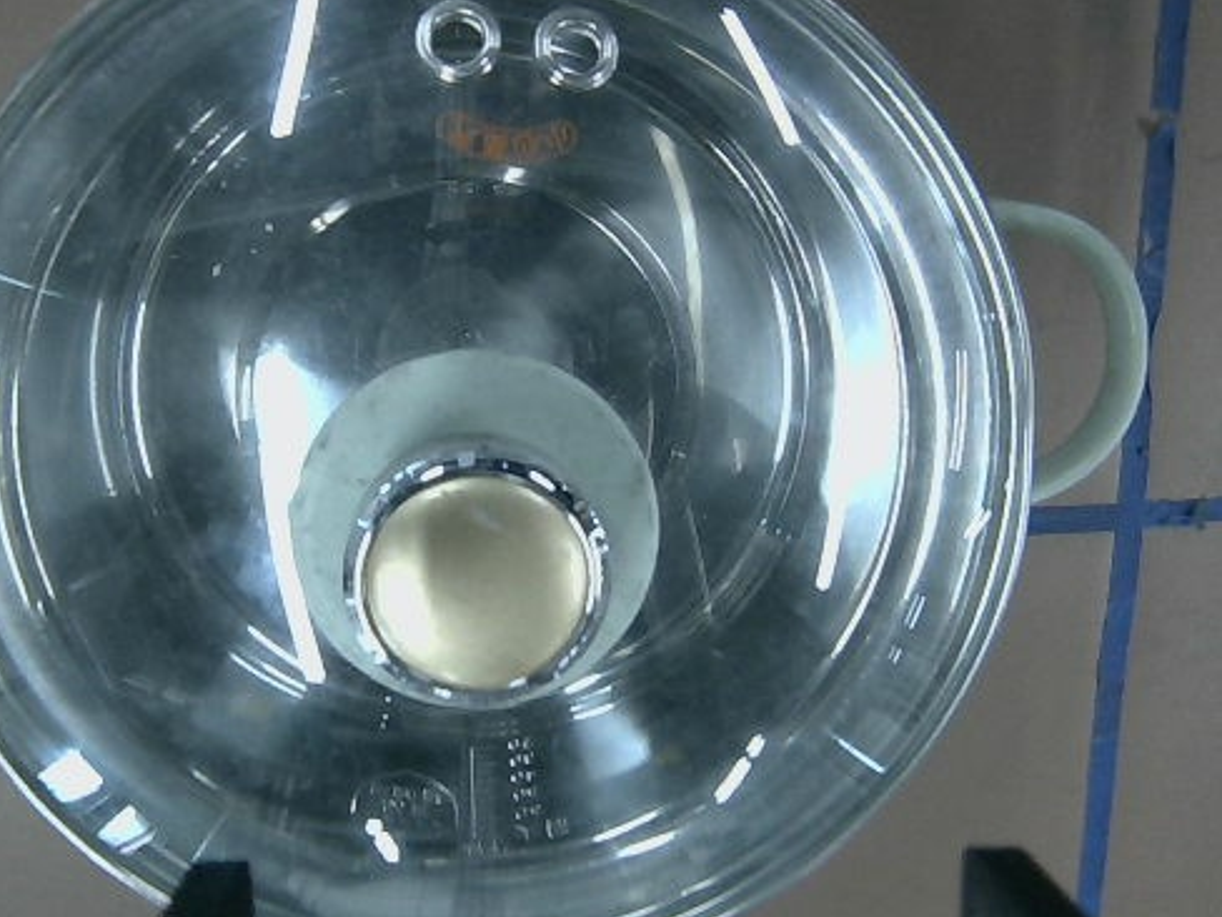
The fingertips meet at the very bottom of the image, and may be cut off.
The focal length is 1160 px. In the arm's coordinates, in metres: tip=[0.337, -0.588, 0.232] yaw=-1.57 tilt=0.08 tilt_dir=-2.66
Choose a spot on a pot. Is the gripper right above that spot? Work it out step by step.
Pot: pixel (467, 482)
Going straight down, the gripper lands at: (524, 504)
Gap right in the picture: about -0.017 m
Gap up in the picture: about 0.048 m
Picture right, in the arm's axes = (cos(yaw), sin(yaw)) = (cos(-1.57), sin(-1.57)) = (0.001, -1.000)
Picture up, in the arm's axes = (-sin(yaw), cos(yaw)) = (1.000, 0.001)
Move = gap right * picture right + gap up * picture up = -0.017 * (0.001, -1.000) + 0.048 * (1.000, 0.001) = (0.048, 0.017) m
New position = tip + move = (0.337, -0.588) + (0.048, 0.017) = (0.385, -0.571) m
Length of the move = sqrt(0.048^2 + 0.017^2) = 0.051 m
Lined up (within 0.02 m)? 0.051 >= 0.02, so no
